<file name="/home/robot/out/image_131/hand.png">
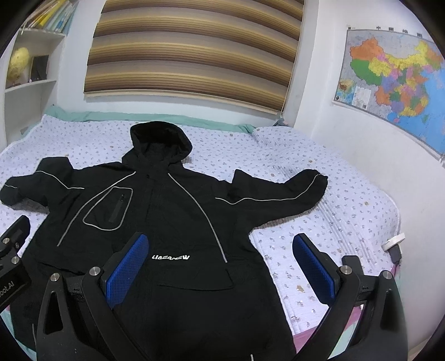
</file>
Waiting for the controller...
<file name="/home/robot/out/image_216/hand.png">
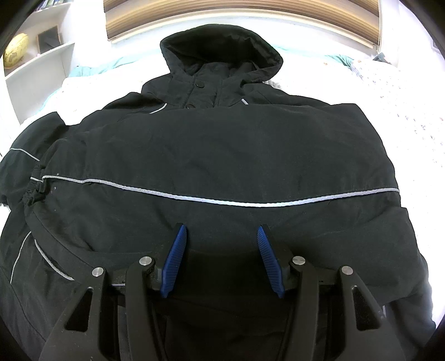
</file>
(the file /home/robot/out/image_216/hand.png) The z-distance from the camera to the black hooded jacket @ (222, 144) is fifteen centimetres.
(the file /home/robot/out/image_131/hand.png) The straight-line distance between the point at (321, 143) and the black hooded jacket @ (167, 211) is one hundred four centimetres.
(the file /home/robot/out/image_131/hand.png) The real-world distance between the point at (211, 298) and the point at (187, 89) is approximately one hundred four centimetres.
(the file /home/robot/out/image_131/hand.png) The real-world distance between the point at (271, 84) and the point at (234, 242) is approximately one hundred six centimetres.
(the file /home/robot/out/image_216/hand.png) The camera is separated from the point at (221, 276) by eleven centimetres.
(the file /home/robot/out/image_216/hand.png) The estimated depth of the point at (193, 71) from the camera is thirty-two centimetres.
